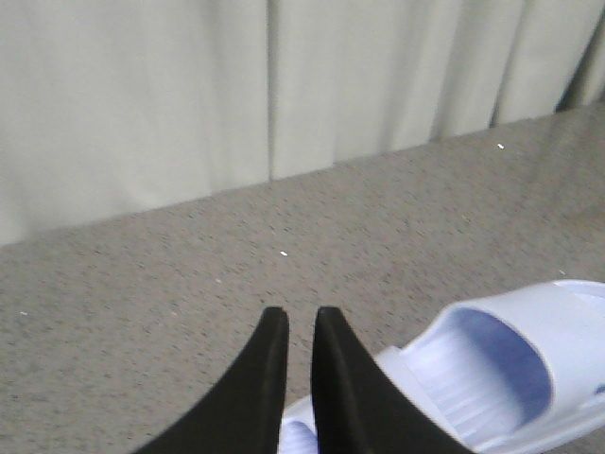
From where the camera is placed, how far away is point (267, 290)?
417 millimetres

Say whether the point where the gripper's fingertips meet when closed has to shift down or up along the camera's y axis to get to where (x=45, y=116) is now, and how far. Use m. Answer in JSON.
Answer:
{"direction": "up", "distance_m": 0.109}

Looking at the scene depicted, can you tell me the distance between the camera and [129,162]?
1.465 ft

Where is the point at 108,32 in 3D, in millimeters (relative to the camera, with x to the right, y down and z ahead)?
(-154, -139, 372)

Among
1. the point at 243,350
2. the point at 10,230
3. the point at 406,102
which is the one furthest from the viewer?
the point at 406,102

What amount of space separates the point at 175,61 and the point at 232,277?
198 millimetres

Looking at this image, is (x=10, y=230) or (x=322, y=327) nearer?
(x=322, y=327)

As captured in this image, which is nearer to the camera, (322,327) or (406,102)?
(322,327)

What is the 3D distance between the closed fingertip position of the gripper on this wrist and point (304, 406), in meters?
0.210

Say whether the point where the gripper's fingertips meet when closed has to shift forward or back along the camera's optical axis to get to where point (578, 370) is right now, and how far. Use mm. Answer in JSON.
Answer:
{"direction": "forward", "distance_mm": 158}

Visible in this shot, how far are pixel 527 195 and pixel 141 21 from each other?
0.488 metres

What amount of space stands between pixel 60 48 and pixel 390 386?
38.3 centimetres

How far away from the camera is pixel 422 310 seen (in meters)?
0.422

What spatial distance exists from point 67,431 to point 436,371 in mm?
249

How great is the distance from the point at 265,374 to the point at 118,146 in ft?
1.302

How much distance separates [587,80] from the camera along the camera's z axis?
81.9 cm

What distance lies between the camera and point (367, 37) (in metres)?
0.517

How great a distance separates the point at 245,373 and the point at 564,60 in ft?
2.678

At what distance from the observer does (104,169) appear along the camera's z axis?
1.446 feet

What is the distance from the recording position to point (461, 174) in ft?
2.013

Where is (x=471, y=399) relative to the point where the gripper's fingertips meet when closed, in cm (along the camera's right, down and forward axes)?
(11.3, 9.5, 19.9)

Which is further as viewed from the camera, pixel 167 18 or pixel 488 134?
pixel 488 134

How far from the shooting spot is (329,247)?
1.550 feet

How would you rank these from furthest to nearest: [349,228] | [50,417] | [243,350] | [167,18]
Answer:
[349,228] → [167,18] → [50,417] → [243,350]

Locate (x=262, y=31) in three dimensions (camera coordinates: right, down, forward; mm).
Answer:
(-38, -162, 430)

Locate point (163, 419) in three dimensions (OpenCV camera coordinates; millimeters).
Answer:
(-95, 143, 318)

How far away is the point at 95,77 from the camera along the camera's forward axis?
15.29 inches
